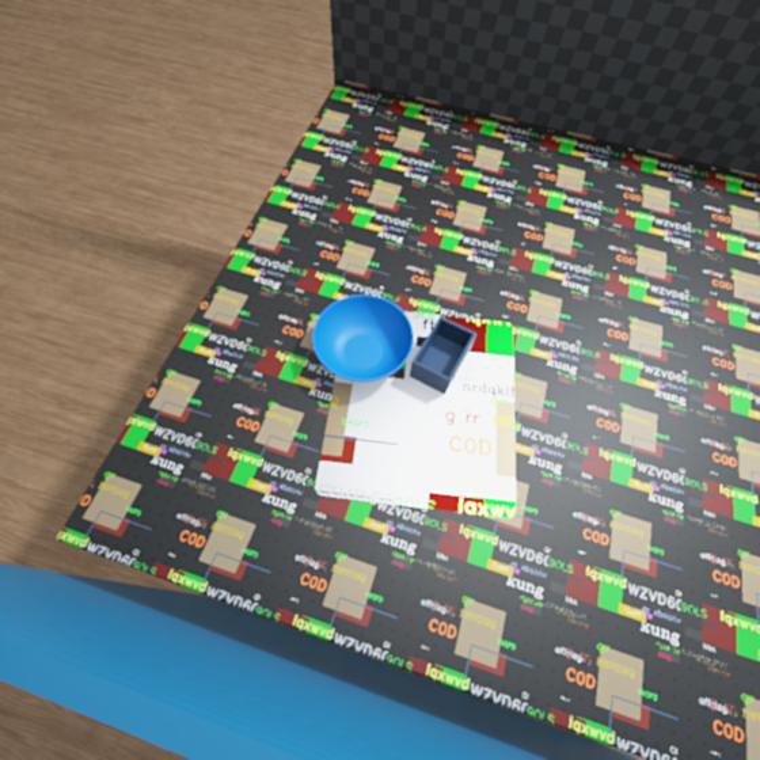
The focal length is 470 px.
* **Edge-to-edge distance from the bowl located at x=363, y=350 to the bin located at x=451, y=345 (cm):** 0.8
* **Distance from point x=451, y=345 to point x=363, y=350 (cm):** 15.9
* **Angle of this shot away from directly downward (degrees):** 27
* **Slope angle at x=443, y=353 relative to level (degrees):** 0
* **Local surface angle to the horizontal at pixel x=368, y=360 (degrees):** 1
